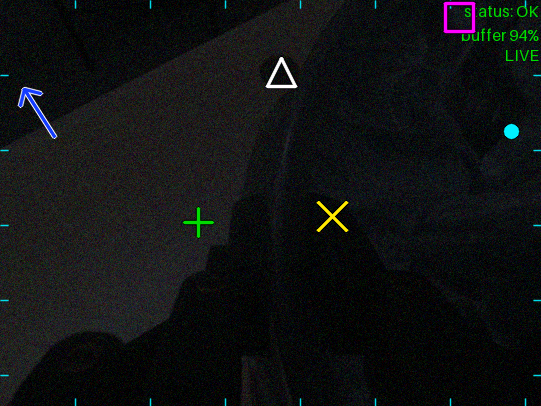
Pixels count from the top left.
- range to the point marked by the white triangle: 0.46 meters.
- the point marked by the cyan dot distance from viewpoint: 0.17 meters.
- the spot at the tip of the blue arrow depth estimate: 1.14 meters.
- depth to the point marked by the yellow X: 0.09 meters.
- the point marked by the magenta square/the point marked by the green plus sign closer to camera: The point marked by the magenta square.
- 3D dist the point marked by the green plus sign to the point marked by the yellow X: 0.32 meters.
